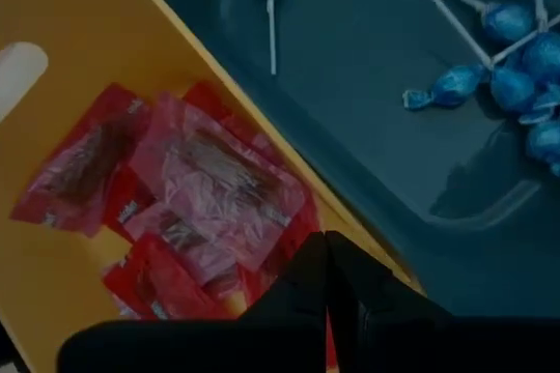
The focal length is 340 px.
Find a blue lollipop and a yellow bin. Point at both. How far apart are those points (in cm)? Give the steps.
Blue lollipop: pixel (455, 86), depth ≈ 18.7 cm
Yellow bin: pixel (123, 41), depth ≈ 19.1 cm
Difference in the image plane ≈ 19.0 cm
Depth difference = 19.1 − 18.7 = 0.4 cm
Distance = √(difference in the image plane² + depth difference²) = √(19.0² + 0.4²) = 19.0 cm
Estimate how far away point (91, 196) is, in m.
0.24
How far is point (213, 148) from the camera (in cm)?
21.2
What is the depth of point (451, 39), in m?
0.20
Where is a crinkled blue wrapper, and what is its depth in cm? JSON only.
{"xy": [508, 19], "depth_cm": 18.5}
